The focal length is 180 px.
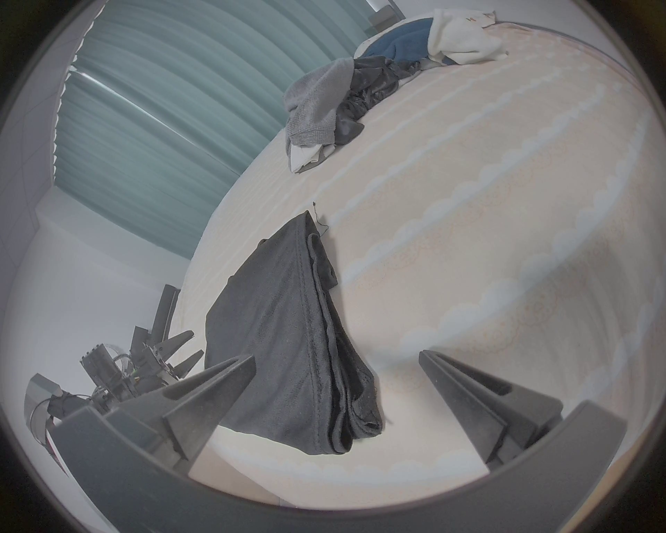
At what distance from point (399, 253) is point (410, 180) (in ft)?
0.256

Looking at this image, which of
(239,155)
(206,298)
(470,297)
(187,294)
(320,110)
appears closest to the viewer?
(470,297)

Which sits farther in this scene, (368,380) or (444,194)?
(444,194)

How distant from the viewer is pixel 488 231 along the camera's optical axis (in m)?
0.095

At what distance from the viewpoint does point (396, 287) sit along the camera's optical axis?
0.125m

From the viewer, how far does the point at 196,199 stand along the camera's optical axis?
1.513m

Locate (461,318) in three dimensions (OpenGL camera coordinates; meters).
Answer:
(0.076, -0.030, -0.089)

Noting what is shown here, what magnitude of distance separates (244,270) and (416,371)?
8.68 inches

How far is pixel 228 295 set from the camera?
241mm

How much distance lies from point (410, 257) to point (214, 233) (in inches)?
36.28

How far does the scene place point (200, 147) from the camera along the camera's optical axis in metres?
1.141

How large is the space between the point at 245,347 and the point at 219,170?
1.785 meters

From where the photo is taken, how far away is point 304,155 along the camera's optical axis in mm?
288

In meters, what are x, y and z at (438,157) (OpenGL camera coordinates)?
(0.102, 0.105, -0.142)

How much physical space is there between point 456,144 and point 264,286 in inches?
9.74

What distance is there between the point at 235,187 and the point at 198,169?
74.0cm

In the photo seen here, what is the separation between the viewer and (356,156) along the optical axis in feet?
0.761

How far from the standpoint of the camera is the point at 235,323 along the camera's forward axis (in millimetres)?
210

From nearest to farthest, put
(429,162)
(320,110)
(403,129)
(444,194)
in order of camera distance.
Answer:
(444,194), (429,162), (403,129), (320,110)

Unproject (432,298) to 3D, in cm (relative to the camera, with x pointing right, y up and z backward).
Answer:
(6.4, -2.0, -10.6)

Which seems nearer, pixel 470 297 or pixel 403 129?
pixel 470 297

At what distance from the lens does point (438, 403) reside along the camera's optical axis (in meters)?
0.077

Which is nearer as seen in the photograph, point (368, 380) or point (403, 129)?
point (368, 380)
